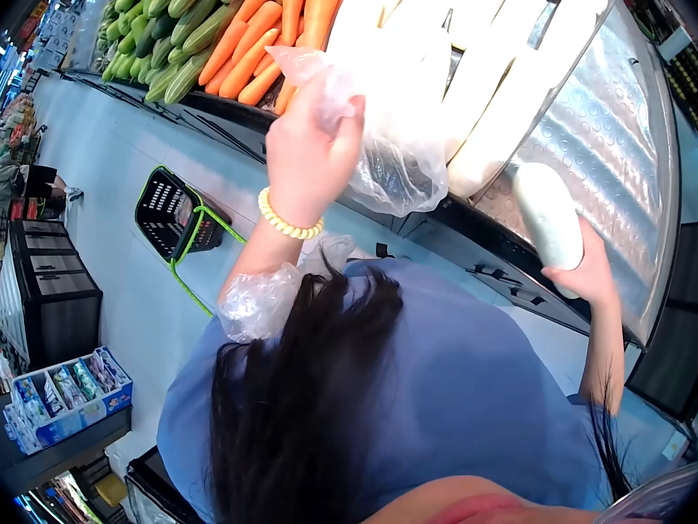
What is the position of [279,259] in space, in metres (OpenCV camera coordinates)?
(-0.065, -0.002, 0.246)

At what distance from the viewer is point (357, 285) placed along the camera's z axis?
249mm

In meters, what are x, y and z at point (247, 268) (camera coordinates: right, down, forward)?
(-0.103, 0.007, 0.258)

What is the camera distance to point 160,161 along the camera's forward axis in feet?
5.256

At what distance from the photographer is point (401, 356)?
18.2cm

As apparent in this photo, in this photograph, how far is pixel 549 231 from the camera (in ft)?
0.737

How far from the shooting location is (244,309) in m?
0.215

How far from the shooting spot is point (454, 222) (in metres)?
0.512

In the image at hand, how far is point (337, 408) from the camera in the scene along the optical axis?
0.147 m

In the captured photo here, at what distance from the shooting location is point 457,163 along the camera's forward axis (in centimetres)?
39.4

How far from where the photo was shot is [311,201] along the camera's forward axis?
0.684ft

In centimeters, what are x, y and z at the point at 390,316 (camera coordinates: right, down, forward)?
(3.3, 4.4, 21.2)

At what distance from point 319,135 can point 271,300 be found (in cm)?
14.0
